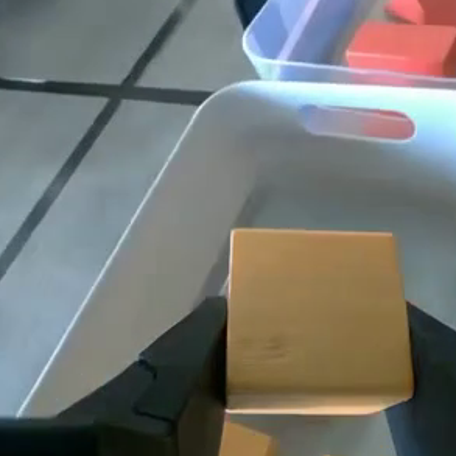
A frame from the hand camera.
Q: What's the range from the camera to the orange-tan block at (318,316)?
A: 8.9 cm
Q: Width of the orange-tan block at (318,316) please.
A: 3.1 cm
